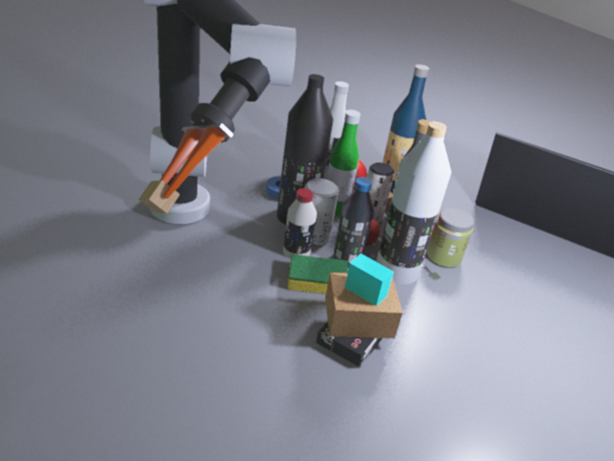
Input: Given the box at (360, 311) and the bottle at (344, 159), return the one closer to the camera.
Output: the box
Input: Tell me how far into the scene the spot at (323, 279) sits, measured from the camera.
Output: 1019 millimeters
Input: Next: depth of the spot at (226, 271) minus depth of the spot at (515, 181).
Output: -205 millimeters
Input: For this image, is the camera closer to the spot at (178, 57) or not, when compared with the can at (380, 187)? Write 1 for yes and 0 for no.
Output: 1
